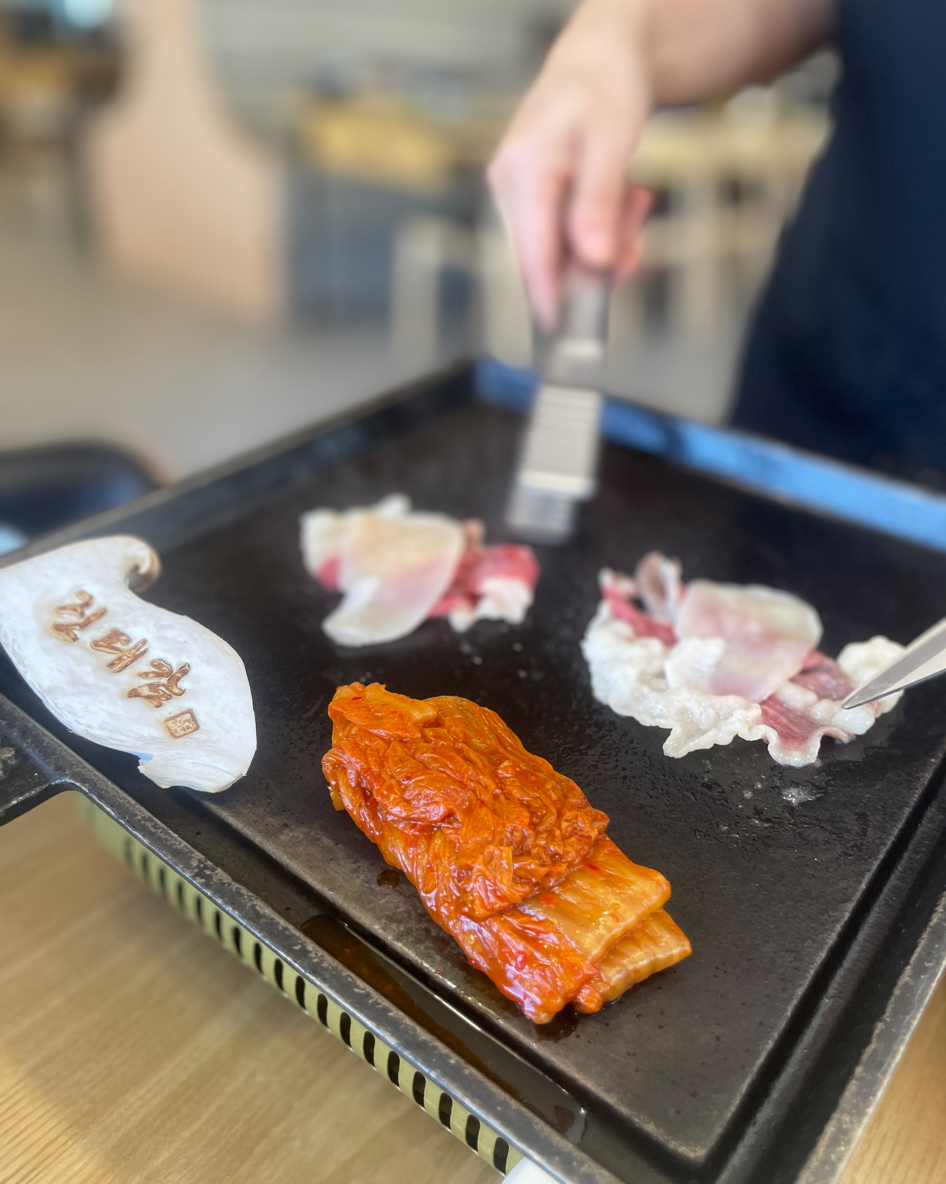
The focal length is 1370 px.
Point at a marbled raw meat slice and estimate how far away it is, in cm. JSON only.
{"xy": [695, 668], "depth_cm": 52.1}
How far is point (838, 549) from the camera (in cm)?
60.8
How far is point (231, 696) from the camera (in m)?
0.479
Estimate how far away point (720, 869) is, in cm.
45.3
